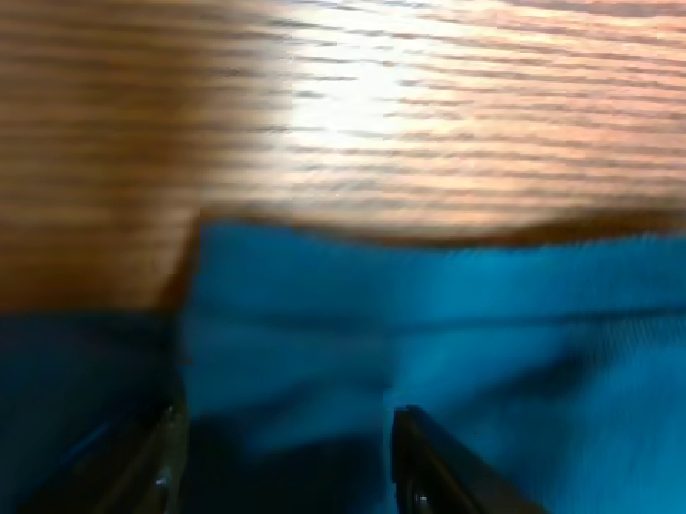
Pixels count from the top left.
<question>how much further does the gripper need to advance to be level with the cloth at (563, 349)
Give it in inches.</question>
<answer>approx. 0.9 inches</answer>
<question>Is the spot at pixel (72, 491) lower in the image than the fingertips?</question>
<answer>yes</answer>
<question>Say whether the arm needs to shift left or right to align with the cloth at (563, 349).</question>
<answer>right</answer>
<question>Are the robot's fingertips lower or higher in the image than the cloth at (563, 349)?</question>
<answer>lower</answer>
